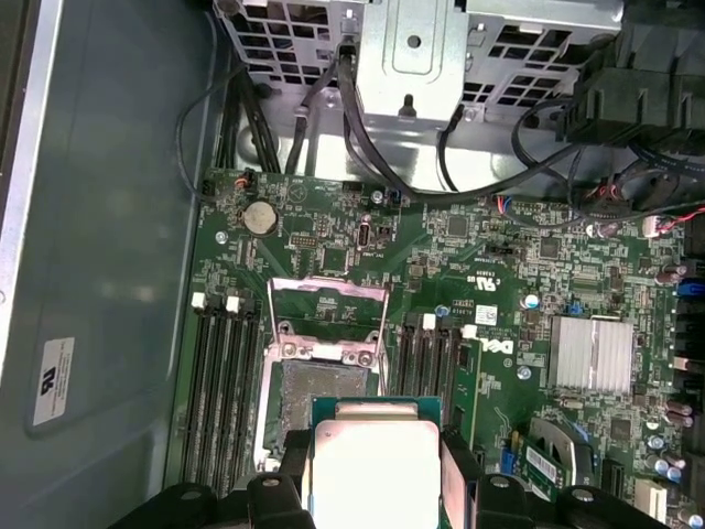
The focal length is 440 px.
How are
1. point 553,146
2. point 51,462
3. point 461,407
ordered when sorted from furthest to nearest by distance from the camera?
point 553,146 > point 461,407 > point 51,462

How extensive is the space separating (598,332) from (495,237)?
8.2 centimetres

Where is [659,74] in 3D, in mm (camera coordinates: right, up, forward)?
(143, 90, 201)

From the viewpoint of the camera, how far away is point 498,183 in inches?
10.39

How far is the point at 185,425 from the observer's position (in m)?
0.26

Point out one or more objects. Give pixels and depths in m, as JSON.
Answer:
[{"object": "cpu cover", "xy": [311, 285], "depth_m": 0.271}, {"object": "silver heatsink", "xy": [592, 352], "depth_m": 0.256}]

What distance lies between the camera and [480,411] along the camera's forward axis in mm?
264

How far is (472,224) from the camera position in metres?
0.27

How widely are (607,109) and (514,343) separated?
13.8 centimetres

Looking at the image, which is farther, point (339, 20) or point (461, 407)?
point (461, 407)

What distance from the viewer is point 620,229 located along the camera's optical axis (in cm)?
27.2

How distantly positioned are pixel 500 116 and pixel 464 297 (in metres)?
0.13

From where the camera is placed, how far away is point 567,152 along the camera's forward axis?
254 millimetres

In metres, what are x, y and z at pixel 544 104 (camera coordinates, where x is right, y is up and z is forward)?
(0.119, 0.101, 0.266)

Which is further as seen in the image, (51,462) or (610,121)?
(610,121)

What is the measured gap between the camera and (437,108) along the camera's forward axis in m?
0.20

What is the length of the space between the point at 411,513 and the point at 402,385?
0.388 ft

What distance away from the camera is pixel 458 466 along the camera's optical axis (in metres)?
0.12
